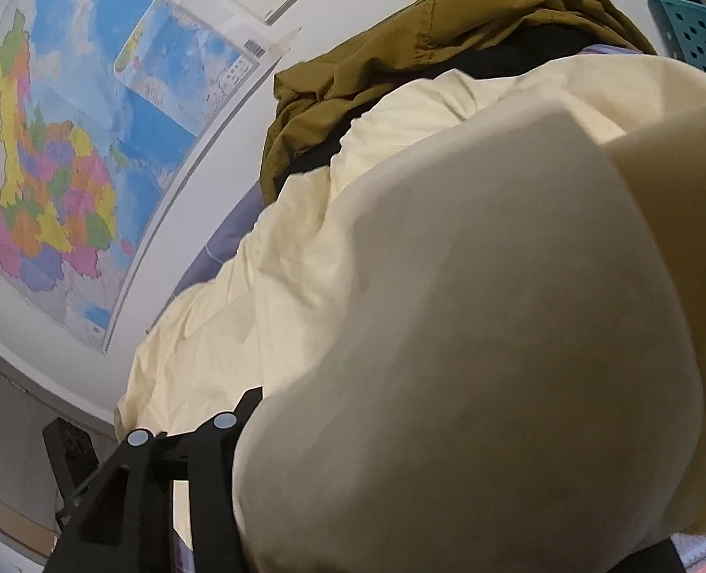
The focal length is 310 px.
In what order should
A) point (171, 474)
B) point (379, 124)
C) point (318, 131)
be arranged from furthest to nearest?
point (318, 131), point (379, 124), point (171, 474)

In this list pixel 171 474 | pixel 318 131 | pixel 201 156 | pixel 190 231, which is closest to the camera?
pixel 171 474

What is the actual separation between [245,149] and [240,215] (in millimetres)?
97

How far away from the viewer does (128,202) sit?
37.9 cm

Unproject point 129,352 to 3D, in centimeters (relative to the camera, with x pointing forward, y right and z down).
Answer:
(67.3, -61.1, 18.0)

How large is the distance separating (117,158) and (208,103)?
0.169m

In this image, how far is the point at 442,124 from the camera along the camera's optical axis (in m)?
0.129

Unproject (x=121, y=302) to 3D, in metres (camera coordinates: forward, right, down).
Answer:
(0.539, -0.505, 0.035)

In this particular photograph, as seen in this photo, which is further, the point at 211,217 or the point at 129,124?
the point at 211,217

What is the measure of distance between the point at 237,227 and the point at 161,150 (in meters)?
0.163

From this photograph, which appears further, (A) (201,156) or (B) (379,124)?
(A) (201,156)

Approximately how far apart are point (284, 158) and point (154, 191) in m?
0.272

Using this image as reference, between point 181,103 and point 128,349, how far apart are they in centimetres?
66.8

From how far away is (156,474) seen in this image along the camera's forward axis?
0.204 feet

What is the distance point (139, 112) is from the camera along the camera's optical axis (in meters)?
0.284

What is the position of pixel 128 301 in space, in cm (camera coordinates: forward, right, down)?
(54.0, -48.3, 3.2)

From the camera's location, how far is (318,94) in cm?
22.7

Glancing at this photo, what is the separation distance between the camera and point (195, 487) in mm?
54

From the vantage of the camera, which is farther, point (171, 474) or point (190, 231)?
point (190, 231)

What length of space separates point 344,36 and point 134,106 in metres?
0.278

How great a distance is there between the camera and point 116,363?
2.336 ft

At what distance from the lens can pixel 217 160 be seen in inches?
14.66

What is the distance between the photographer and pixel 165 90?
273 millimetres
